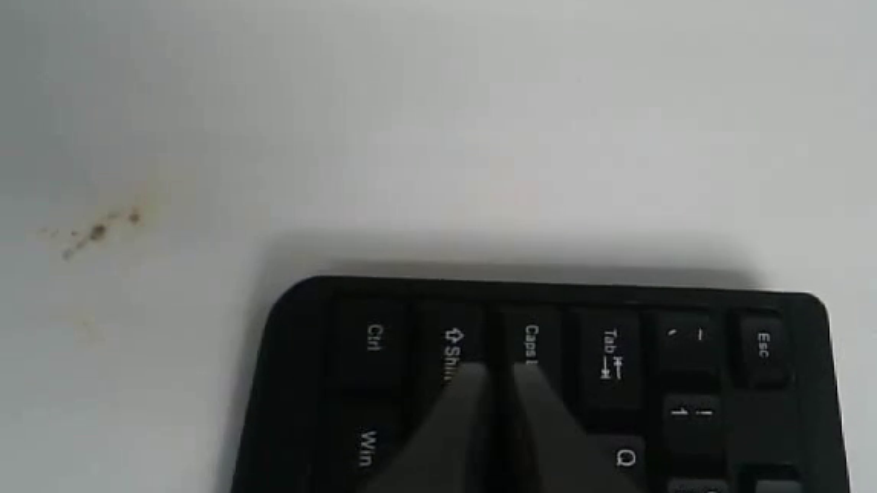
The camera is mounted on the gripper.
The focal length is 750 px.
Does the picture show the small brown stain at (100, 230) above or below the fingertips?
above
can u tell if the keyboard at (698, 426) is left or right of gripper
right
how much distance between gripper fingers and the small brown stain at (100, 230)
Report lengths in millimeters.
132
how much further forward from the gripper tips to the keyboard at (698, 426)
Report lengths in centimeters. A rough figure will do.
5
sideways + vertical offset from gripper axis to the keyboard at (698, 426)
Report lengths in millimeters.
48 to the right, then 27 down
